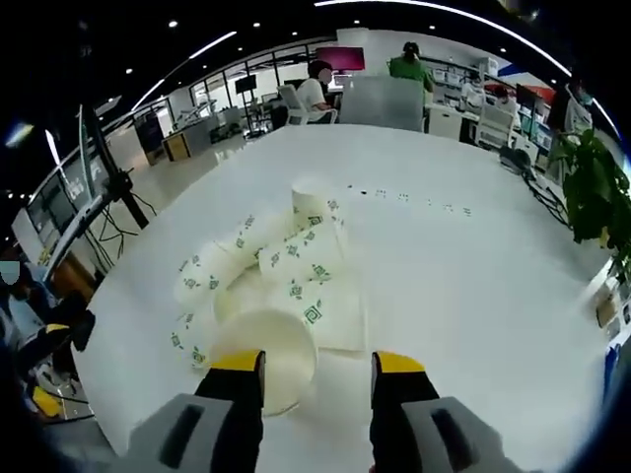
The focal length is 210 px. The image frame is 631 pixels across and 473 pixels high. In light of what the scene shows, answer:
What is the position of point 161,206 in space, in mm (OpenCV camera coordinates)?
(-2059, -607, 2113)

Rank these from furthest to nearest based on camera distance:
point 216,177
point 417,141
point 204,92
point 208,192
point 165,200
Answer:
point 204,92, point 165,200, point 417,141, point 216,177, point 208,192

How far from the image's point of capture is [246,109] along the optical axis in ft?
11.06

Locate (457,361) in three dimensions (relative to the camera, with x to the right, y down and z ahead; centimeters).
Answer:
(14.1, 10.9, 14.9)

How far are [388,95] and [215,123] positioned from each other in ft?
14.47

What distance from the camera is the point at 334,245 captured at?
0.19 metres

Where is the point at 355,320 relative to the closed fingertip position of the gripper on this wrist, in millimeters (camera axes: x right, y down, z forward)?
(16, -7, 11)

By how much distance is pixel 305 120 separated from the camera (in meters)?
1.57

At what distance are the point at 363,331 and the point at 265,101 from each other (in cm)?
467.6

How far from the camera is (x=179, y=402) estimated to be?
47 mm

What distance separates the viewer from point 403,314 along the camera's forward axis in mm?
197

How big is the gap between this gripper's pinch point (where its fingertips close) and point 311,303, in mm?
36

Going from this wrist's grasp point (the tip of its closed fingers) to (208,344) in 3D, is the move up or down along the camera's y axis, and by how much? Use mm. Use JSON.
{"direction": "down", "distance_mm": 21}

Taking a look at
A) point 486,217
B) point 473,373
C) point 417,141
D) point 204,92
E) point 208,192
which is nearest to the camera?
point 473,373

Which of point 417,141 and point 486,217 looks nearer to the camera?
point 486,217

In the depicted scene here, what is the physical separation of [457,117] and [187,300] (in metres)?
2.69

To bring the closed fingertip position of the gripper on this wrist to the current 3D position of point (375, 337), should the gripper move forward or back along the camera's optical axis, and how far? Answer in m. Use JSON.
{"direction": "forward", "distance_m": 0.058}

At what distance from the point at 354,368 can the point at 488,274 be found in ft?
0.72

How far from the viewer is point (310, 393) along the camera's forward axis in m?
0.15

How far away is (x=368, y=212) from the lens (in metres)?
0.32

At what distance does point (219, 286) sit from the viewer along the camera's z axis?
0.698 ft

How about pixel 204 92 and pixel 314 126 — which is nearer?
pixel 314 126

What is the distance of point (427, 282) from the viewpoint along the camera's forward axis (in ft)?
0.72

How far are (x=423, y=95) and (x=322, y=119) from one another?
1.15 m

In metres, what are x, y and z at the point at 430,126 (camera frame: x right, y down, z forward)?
(1.315, -1.457, 1.796)

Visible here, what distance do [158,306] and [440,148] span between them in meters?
0.85

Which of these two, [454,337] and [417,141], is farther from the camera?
[417,141]
